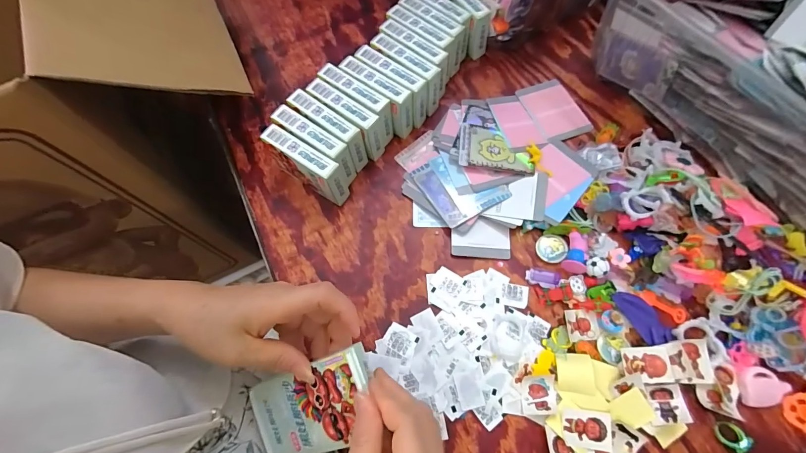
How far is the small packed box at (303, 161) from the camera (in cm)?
39.7
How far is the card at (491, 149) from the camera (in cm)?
41.9
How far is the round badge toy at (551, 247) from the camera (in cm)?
38.3
